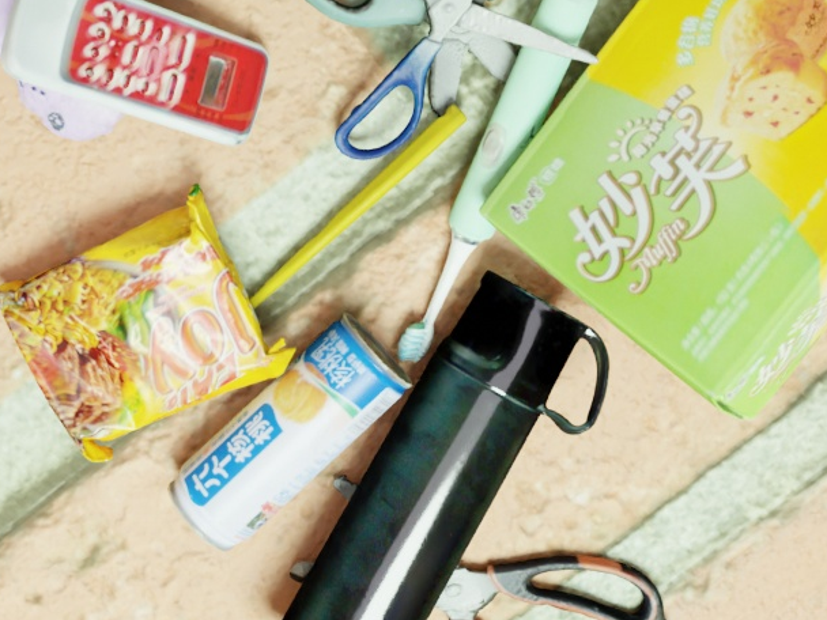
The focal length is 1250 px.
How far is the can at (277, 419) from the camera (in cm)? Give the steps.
Endpoints: (190, 525), (382, 349)
True size ≈ 13.9 cm
Size in the image = √((382 − 190)² + (525 − 349)²) = 260 px
Distance from the camera = focal length × true size / size in the image = 1250 × 13.9 / 260 = 66.8 cm
